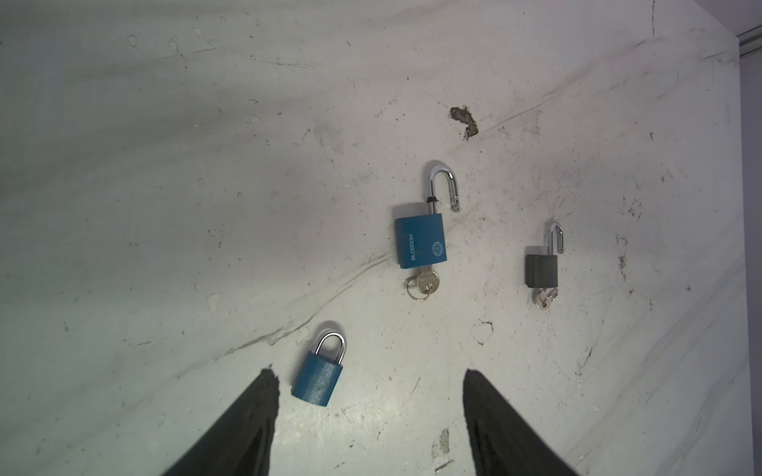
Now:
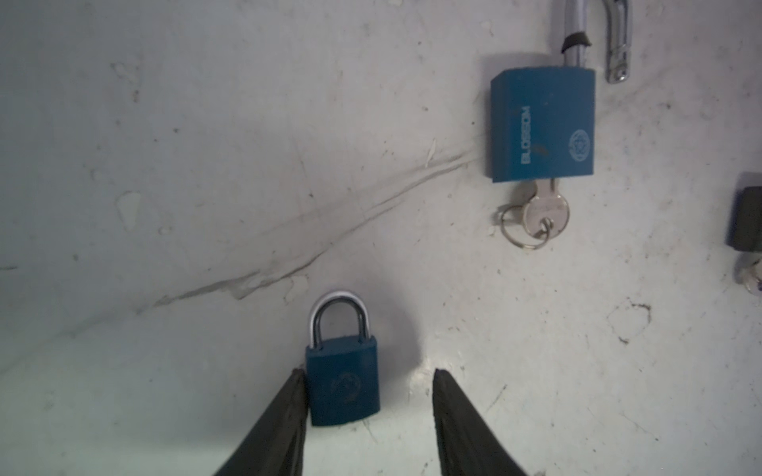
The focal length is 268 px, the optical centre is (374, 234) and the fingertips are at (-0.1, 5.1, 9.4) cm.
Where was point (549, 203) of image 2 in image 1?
[428, 275]
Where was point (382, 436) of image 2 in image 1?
[353, 418]
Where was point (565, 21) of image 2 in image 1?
[427, 188]
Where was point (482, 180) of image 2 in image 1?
[396, 266]
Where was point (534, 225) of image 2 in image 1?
[423, 287]
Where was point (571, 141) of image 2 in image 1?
[433, 247]
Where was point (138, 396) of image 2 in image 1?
[213, 410]
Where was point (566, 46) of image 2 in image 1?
[428, 201]
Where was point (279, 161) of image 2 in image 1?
[292, 268]
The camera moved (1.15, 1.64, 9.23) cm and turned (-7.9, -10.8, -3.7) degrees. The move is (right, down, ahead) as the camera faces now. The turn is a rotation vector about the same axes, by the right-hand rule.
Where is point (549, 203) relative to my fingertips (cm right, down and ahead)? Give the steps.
In image 1: (428, 275)
Lens distortion: small
Corrected for the turn = (428, 275) rotated by (7.9, 10.8, 3.7) degrees = (481, 244)
Disparity in x = 481 − 549 = -68 px
Pixels from centre = 481 − 374 = 107 px
Depth = (focal length × move right − pixels from centre × move ahead) ÷ disparity = (268 × 1.15 − 107 × 9.23) ÷ (-68) = (308.2 − 987.61) ÷ (-68) = -679.41 ÷ (-68) = 10.0 cm
Right of the camera = (x − centre x) × depth ÷ focal length = (549 − 374) × 10.0 ÷ 268 = 6.5 cm
Down from the camera = (y − centre y) × depth ÷ focal length = (203 − 234) × 10.0 ÷ 268 = -1.2 cm
Offset = (right, down, depth) − fingertips = (6.5, -1.2, 10.0) − (-0.1, 5.1, 9.4) = (6.6, -6.3, 0.6) cm
Between the fingers? no
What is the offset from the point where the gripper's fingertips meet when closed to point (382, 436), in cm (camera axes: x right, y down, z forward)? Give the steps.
In image 1: (353, 418)
Lens distortion: small, but non-square pixels can throw off triangulation
Depth by eye ≈ 10.6 cm
Right of the camera ≈ 0.3 cm
Down from the camera ≈ 7.5 cm
Offset = (right, down, depth) − fingertips = (0.3, 7.5, 10.6) − (-0.1, 5.1, 9.4) = (0.4, 2.4, 1.2) cm
Between the fingers? no
